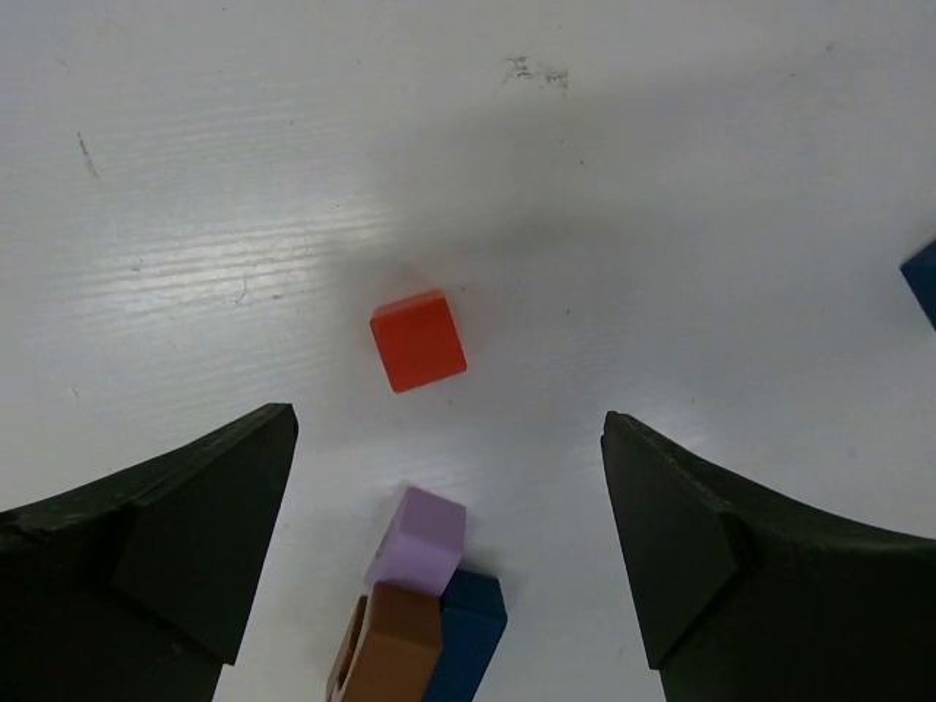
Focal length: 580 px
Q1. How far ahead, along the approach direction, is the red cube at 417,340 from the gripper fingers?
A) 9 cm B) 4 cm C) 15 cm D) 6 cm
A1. D)

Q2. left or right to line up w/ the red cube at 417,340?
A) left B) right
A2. A)

